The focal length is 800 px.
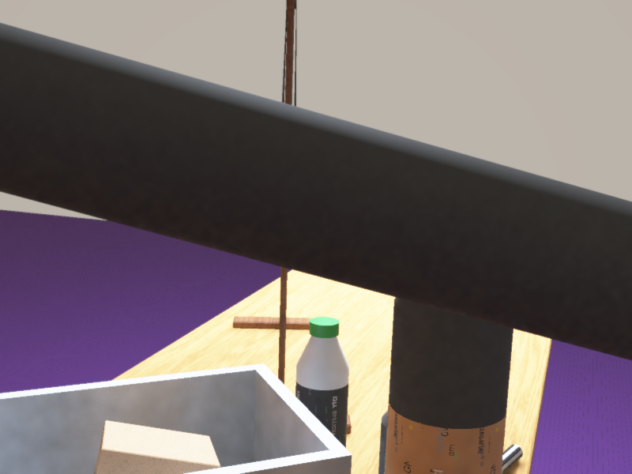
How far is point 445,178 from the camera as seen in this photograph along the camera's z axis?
0.885 ft

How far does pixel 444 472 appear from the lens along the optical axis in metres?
0.568

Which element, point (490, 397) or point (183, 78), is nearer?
point (183, 78)

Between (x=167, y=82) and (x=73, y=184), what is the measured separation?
0.150 feet

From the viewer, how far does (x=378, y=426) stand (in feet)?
3.035

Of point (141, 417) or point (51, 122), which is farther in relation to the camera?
point (141, 417)

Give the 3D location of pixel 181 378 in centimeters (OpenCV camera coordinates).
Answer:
(-12.3, 12.9, 73.1)

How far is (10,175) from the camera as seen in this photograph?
265 millimetres

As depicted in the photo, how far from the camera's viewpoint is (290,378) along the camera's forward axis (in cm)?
106.3

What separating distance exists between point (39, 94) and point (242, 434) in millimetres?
562

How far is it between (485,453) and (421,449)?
0.046 m

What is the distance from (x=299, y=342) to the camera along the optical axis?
3.965 ft

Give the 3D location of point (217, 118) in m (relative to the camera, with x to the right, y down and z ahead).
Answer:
(-0.032, -0.039, 0.263)

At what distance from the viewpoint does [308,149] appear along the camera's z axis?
264 mm

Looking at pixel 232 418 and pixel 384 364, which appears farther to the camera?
pixel 384 364

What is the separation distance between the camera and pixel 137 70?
26.9 centimetres

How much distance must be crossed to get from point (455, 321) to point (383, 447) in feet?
0.664
